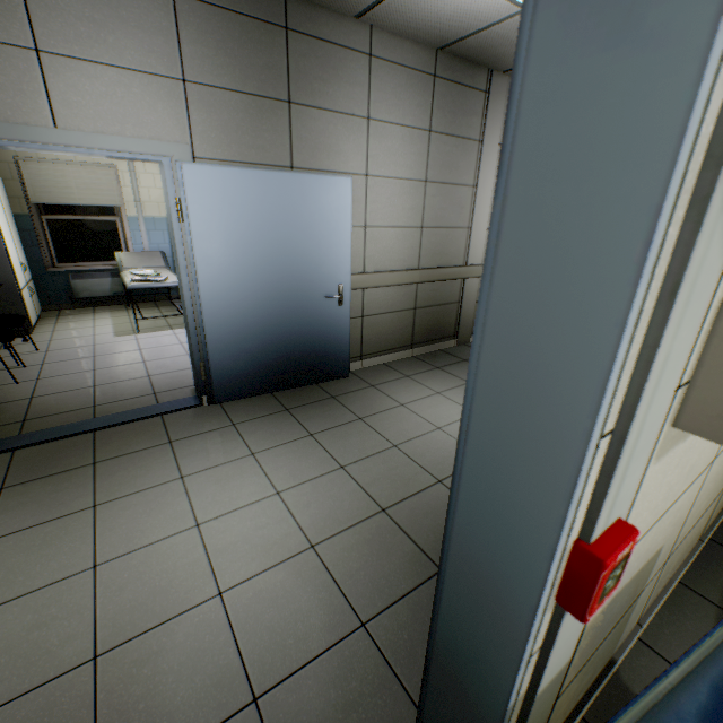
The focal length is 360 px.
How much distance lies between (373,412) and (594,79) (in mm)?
3121

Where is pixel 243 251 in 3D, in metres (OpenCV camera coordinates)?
(-1.01, -0.94, 3.09)

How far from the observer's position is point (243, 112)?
2879 mm

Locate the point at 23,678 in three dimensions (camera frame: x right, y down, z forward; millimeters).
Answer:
(-1333, 1248, 1424)

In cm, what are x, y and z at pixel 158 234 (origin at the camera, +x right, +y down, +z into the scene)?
(-394, -247, 703)

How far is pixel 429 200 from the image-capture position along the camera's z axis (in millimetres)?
4203

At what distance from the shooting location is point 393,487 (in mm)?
2484

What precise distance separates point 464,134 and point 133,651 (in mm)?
5146

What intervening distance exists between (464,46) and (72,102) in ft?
11.2

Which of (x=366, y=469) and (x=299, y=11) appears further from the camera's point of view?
(x=299, y=11)

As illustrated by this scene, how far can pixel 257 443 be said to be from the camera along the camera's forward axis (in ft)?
9.57

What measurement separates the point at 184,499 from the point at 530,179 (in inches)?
101

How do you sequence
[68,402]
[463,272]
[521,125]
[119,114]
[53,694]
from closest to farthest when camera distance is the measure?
[521,125], [53,694], [119,114], [68,402], [463,272]

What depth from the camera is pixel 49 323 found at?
18.9 feet

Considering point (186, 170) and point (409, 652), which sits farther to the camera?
point (186, 170)

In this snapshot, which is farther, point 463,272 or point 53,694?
point 463,272

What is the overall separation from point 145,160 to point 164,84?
0.53 m

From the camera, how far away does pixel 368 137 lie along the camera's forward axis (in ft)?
11.6

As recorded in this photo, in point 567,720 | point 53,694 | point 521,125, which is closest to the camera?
point 521,125

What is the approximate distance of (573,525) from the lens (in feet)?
1.85

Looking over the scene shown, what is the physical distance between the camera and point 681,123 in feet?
1.18

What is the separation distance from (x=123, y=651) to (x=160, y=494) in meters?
0.97

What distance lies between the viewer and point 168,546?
2.00 m
